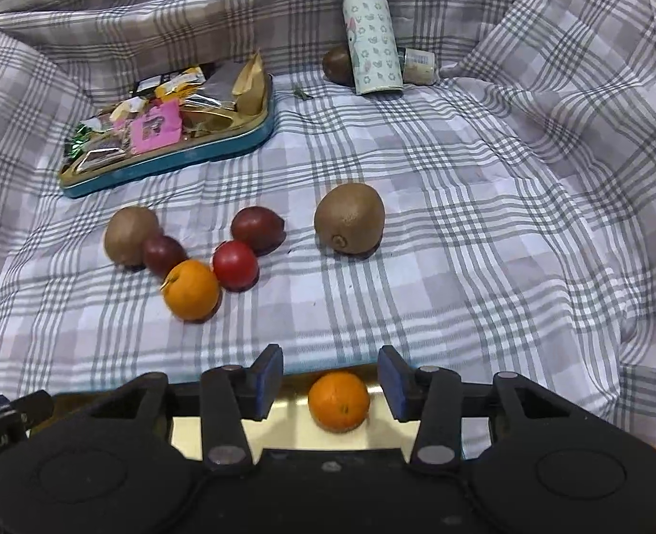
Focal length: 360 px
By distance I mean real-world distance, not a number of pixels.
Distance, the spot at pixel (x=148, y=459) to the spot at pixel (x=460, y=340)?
219 mm.
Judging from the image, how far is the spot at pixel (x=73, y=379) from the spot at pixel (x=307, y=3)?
556 mm.
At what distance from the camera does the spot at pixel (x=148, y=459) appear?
50 mm.
